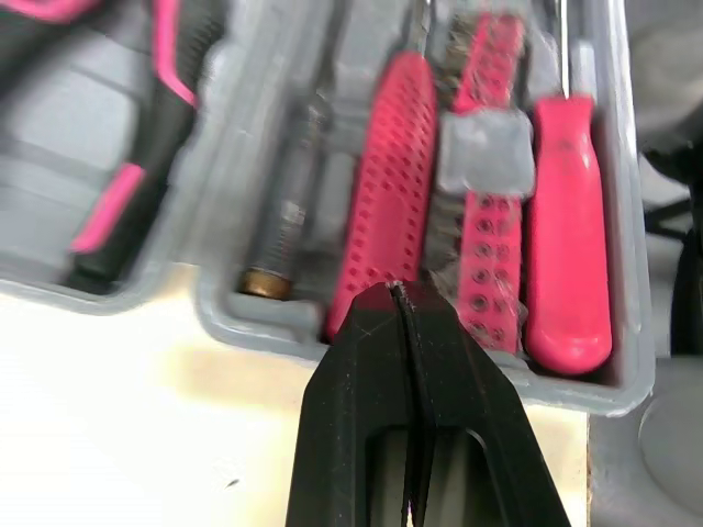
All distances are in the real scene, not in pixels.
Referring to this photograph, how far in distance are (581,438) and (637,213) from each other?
6.5 cm

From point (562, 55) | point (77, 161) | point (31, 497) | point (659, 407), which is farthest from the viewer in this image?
point (659, 407)

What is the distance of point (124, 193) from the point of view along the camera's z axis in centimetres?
12.1

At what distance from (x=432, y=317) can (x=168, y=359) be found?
0.269 ft

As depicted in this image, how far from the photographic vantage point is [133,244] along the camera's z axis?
11.8 centimetres

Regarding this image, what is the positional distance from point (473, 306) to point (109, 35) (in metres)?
0.150

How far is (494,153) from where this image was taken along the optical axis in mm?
133

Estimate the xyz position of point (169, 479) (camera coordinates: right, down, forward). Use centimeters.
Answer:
(-4.8, 5.6, 11.0)

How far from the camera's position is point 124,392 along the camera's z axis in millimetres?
116

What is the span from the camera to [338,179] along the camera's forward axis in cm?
13.1

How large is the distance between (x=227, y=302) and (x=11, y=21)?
12.8 centimetres

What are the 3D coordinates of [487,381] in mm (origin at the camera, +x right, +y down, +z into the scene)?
(19, 17, 62)

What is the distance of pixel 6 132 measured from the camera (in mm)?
136

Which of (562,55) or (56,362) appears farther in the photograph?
(562,55)

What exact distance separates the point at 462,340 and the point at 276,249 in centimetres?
7.0

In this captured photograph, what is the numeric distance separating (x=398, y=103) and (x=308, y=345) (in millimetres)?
82

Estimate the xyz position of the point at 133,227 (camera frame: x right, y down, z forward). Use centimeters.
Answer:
(-6.1, -0.9, 11.9)

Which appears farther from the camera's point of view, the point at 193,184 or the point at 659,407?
the point at 659,407

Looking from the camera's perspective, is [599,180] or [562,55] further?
[562,55]

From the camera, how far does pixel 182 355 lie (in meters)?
0.120

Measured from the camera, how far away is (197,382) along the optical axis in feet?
0.388

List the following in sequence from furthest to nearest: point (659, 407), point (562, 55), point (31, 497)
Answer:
point (659, 407)
point (562, 55)
point (31, 497)

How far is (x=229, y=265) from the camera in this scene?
0.382 ft
